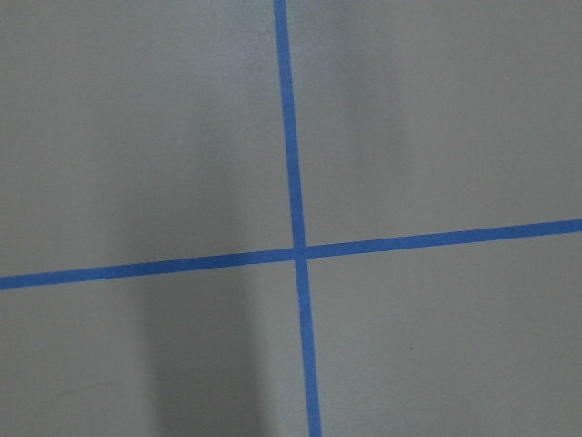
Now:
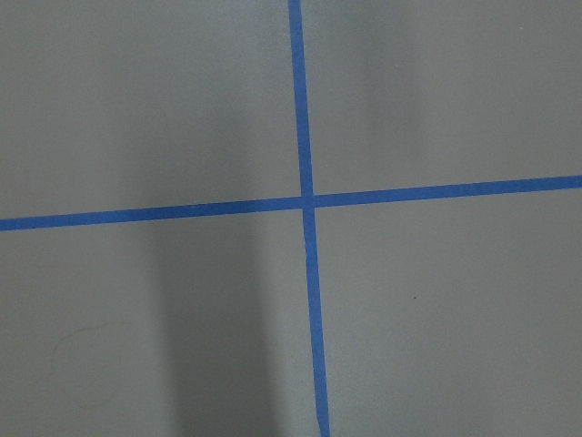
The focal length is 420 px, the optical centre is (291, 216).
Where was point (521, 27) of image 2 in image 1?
[505, 78]
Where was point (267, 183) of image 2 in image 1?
[259, 235]
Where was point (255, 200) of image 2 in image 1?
[247, 253]
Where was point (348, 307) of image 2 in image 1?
[344, 360]
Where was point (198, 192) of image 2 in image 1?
[188, 246]
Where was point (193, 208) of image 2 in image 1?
[182, 262]
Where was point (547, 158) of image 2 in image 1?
[536, 205]
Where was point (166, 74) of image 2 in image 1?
[154, 127]
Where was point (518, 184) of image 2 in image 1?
[509, 231]
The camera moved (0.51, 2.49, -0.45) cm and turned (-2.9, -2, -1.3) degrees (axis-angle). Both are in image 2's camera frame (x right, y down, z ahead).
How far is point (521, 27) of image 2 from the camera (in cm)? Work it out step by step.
Same point in image 1: (505, 78)
Lens distortion: small
Corrected for the turn = (505, 78) rotated by (2.9, 2, 1.3) degrees = (531, 56)
Parallax in y = 56 - 27 = 29 px
Pixels from centre = 56 - 216 = -160 px
Depth = (focal length * move down - pixels from centre * move ahead) / parallax = (420 * 2.49 - (-160) * (-0.45)) / 29 = (1045.8 - 72) / 29 = 973.8 / 29 = 33.6 cm
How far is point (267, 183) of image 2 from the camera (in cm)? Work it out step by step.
Same point in image 1: (259, 235)
Lens distortion: small
Corrected for the turn = (259, 235) rotated by (2.9, 2, 1.3) degrees = (274, 213)
Parallax in y = 213 - 183 = 30 px
Pixels from centre = 213 - 216 = -3 px
Depth = (focal length * move down - pixels from centre * move ahead) / parallax = (420 * 2.49 - (-3) * (-0.45)) / 30 = (1045.8 - 1.35) / 30 = 1044.45 / 30 = 34.8 cm
